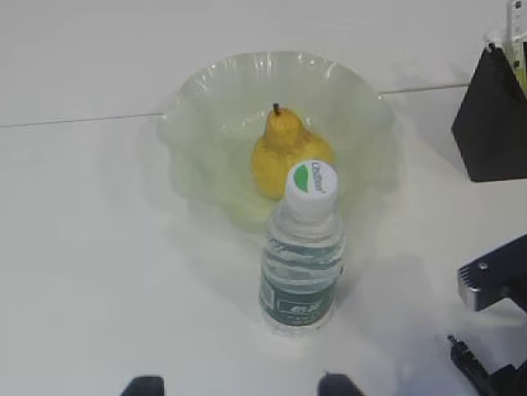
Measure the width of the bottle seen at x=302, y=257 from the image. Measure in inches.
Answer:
About 2 in.
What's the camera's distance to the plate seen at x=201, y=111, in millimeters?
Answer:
About 608 mm.
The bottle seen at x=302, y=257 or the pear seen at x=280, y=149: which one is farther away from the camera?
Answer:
The pear.
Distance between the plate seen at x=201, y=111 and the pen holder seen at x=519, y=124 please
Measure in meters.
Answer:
About 0.28 m.
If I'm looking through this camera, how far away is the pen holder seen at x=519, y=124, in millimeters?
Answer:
About 530 mm.
